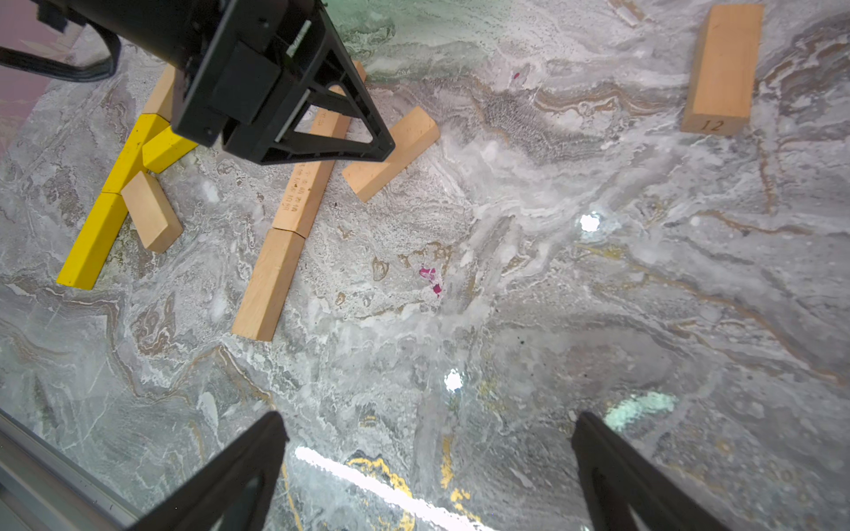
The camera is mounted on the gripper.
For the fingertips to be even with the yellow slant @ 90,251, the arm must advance 19.4 cm.
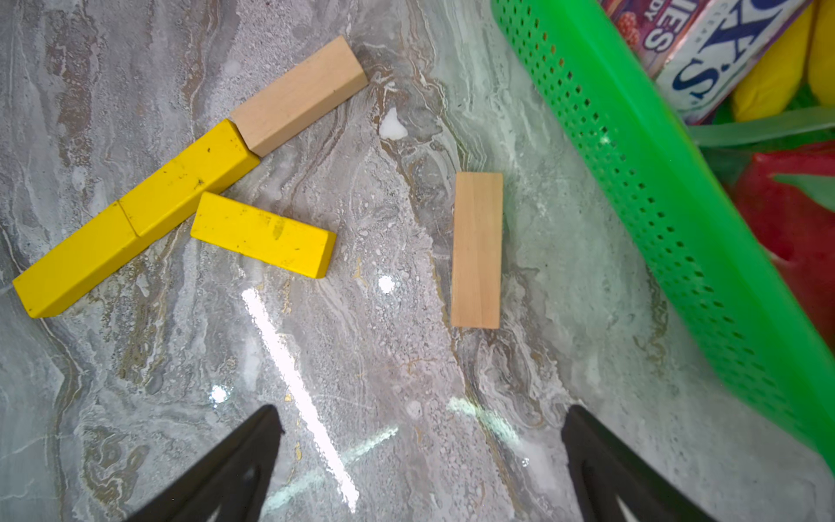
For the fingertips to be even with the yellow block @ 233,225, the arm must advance 11.5 cm.
